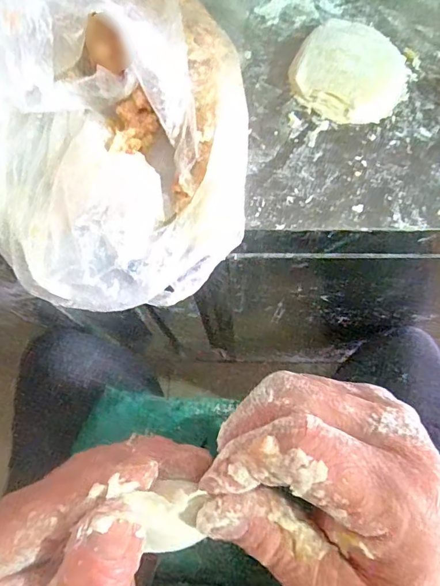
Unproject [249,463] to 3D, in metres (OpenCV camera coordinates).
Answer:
(0.010, 0.058, 0.157)

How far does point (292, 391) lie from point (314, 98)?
0.257 metres

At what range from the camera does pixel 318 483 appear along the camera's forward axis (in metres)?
0.147

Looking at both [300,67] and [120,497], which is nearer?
[120,497]

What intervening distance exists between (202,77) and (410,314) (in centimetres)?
39.3

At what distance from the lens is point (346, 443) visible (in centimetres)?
15.4

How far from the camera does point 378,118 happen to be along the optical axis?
0.344m

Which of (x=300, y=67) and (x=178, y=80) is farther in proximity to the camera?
(x=300, y=67)

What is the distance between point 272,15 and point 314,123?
0.382 ft

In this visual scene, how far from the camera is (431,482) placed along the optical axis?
14.8cm

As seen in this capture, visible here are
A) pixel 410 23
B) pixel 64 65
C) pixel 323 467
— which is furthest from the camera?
pixel 410 23

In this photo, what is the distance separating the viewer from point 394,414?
172 mm

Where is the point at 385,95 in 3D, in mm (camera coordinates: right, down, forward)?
(124, -148, 345)

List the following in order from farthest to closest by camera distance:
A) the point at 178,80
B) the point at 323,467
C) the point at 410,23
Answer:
the point at 410,23, the point at 178,80, the point at 323,467

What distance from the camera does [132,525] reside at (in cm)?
15.5

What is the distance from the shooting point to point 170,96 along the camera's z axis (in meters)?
0.291

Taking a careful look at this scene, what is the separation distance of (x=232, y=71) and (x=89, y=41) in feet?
0.358

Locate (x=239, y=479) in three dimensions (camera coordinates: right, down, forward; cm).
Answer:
(0.7, 6.4, 15.8)

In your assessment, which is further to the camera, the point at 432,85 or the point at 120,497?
the point at 432,85

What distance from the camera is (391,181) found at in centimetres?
32.6

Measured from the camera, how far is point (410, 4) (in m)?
0.389

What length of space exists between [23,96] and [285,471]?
0.900 feet

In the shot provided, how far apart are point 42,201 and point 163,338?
30.9 centimetres
